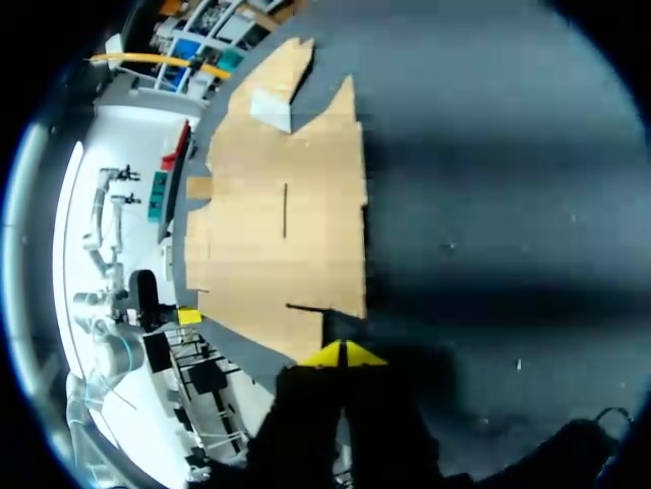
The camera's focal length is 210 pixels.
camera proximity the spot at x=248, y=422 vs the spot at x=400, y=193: spot at x=400, y=193
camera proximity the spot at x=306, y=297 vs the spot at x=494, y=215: spot at x=494, y=215
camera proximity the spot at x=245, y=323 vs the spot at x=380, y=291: spot at x=380, y=291
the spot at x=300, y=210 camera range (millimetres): 142
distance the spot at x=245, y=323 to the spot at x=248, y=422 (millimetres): 3103
